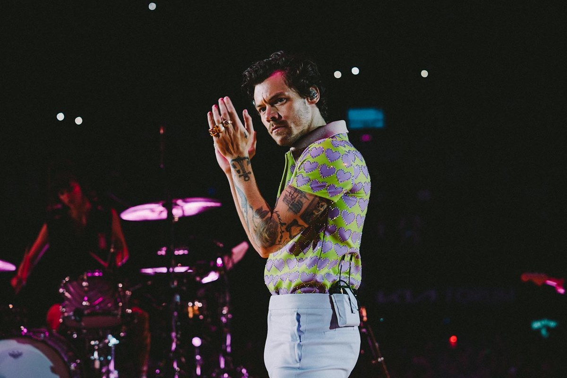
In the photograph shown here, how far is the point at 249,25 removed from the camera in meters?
5.71

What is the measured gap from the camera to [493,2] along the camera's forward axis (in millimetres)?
5477

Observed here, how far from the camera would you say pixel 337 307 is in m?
1.68

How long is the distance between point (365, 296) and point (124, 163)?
3514 millimetres

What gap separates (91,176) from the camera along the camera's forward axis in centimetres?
694

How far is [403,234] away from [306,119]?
21.7 ft

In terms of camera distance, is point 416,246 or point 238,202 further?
point 416,246

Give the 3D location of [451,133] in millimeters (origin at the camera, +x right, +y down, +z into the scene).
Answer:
(2110, -703, 7680)

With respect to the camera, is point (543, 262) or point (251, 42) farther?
point (543, 262)

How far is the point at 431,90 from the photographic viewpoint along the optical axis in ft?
22.9

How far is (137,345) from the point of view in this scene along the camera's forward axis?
239 inches

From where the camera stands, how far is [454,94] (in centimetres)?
706

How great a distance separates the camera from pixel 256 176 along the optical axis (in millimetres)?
7695

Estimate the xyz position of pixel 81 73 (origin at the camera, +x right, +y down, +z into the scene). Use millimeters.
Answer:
(-1997, -1144, 6031)

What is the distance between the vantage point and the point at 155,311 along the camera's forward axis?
652 centimetres

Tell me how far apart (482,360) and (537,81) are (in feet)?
11.4

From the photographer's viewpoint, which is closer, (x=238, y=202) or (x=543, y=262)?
(x=238, y=202)

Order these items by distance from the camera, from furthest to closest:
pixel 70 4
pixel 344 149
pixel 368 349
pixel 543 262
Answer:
pixel 543 262 > pixel 368 349 > pixel 70 4 > pixel 344 149

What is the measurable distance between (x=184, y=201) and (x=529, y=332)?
209 inches

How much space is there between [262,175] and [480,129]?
9.18ft

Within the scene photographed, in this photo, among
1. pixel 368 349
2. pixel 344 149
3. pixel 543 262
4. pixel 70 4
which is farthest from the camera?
pixel 543 262

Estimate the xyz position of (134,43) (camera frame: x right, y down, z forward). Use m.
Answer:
(-1.39, -1.36, 5.73)

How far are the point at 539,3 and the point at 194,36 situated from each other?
3.15 metres
